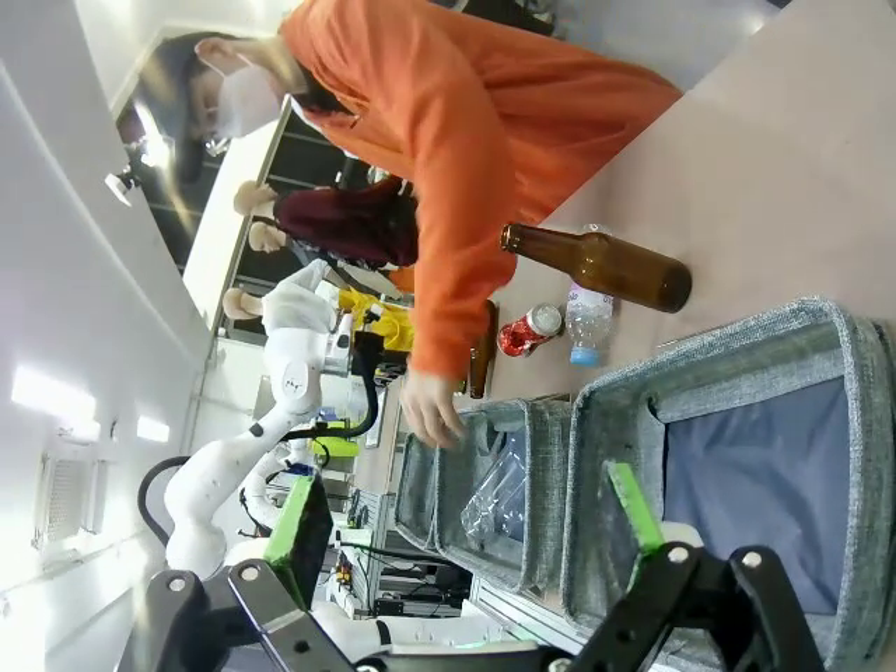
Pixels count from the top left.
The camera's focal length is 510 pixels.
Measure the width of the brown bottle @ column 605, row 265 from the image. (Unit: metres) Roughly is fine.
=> About 0.05 m.
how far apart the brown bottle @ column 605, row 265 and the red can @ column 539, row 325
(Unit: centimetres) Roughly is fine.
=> About 27 cm.
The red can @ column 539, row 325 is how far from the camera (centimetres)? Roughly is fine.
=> About 69 cm.
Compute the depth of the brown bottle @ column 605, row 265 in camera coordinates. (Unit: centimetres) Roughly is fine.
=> About 43 cm.
